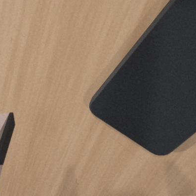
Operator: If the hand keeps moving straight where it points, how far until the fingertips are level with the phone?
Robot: To be level with the phone, the gripper must still advance 88 mm.
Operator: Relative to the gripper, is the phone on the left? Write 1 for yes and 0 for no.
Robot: 0
